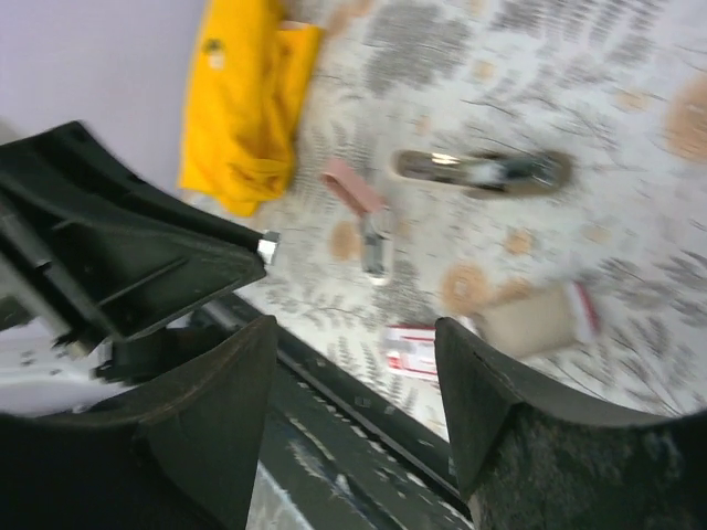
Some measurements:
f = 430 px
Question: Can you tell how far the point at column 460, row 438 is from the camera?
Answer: I'd say 11.4 centimeters.

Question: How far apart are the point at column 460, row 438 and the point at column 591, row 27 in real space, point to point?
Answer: I get 26.7 centimeters.

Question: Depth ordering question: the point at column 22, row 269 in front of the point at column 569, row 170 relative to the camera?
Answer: yes

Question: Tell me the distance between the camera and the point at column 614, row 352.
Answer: 23.8 centimeters, roughly.

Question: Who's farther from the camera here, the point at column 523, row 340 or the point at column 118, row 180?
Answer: The point at column 523, row 340 is farther.

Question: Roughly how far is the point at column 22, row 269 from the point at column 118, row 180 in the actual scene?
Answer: About 5.9 centimeters, straight-line.

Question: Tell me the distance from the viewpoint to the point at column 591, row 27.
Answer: 25.9 centimeters.

